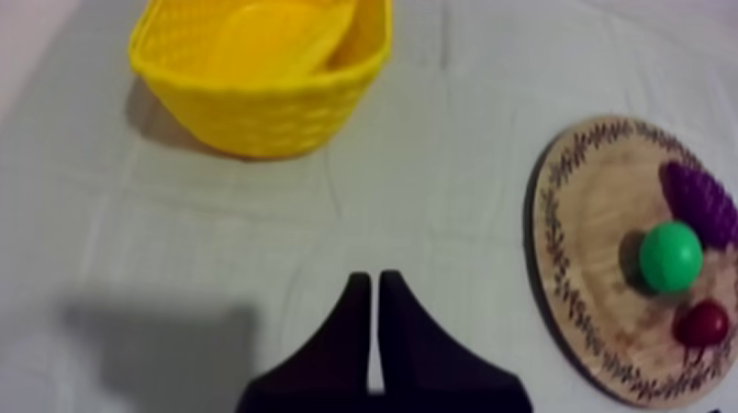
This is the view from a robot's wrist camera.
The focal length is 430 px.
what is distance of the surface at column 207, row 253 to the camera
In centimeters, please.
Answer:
Around 31.8cm.
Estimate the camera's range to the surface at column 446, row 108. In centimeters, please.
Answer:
Around 40.3cm.
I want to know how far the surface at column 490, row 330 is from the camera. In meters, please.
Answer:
Around 0.320m.
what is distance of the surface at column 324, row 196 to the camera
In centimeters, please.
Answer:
Around 35.1cm.
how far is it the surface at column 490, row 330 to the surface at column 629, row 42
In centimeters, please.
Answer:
Around 48.0cm.
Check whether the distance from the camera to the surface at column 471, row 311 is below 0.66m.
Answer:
Yes.
